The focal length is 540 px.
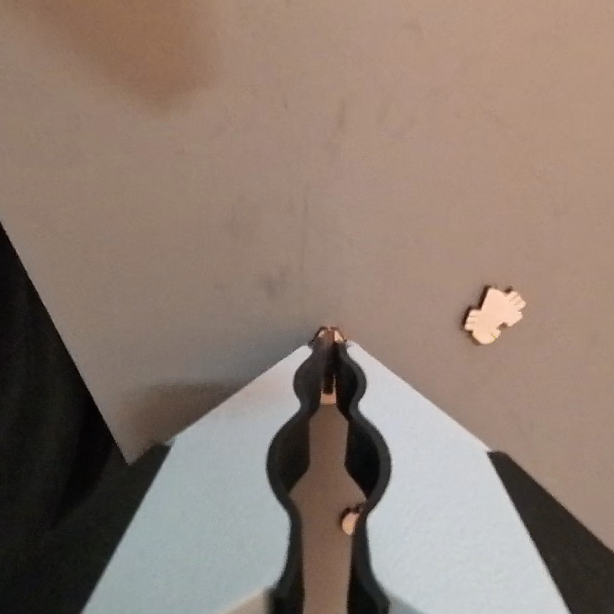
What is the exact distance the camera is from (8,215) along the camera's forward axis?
0.142 metres

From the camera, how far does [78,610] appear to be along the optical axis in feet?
0.208

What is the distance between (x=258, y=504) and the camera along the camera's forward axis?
80 mm

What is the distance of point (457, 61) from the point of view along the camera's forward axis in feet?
0.417

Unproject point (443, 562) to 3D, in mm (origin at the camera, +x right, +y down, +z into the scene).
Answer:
(19, 35, 69)

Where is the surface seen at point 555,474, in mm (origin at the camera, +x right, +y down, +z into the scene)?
(91, 62, 185)

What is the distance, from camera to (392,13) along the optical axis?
0.405ft

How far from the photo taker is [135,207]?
142mm

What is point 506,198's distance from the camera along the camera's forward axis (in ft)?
0.462

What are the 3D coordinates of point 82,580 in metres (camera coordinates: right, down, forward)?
(-0.029, 0.036, 0.067)

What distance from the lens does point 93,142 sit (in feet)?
0.442

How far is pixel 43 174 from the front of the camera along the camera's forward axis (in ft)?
0.452
